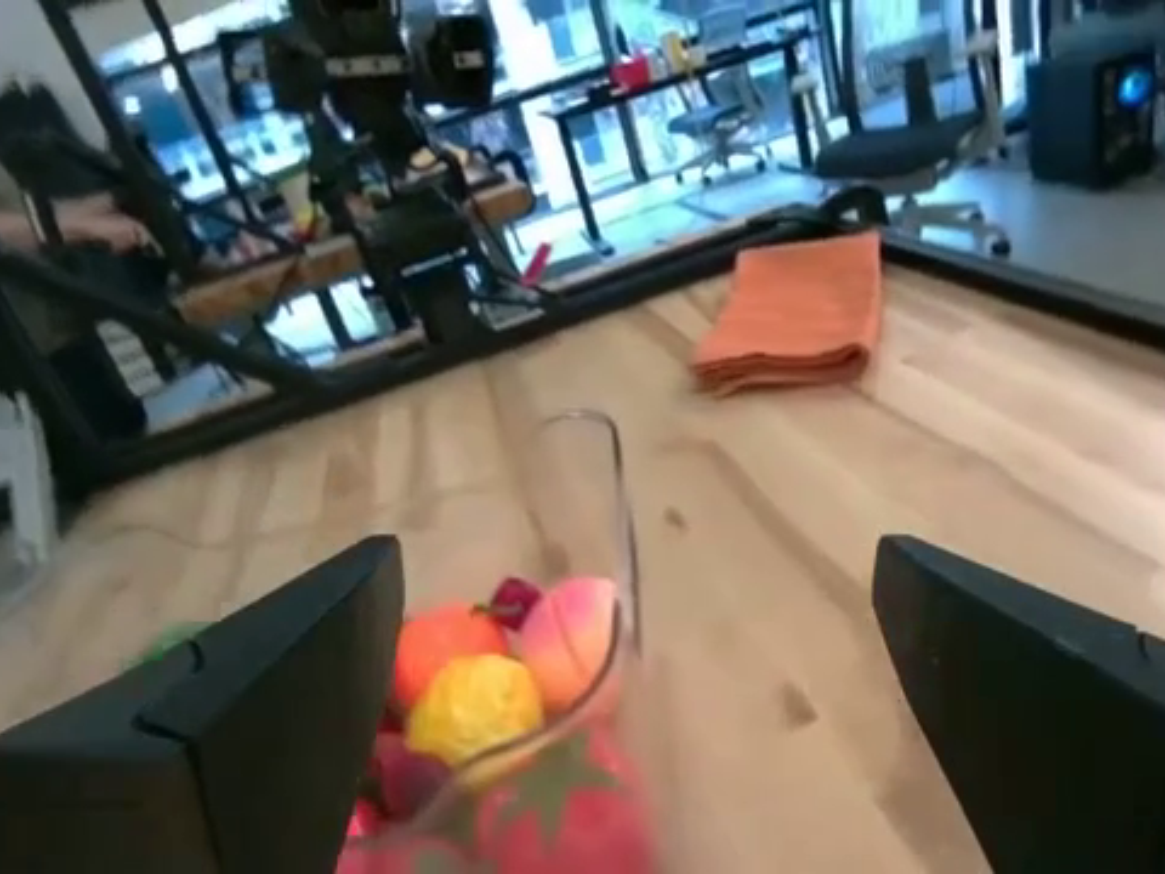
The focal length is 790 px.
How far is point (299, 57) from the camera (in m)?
0.497
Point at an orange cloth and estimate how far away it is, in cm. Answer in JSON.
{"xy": [797, 328], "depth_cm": 56.2}
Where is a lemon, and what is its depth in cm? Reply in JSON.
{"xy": [479, 705], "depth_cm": 26.9}
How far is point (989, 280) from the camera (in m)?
0.554
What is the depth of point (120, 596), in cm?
53.0
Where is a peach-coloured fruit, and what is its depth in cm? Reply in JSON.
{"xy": [566, 634], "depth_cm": 29.3}
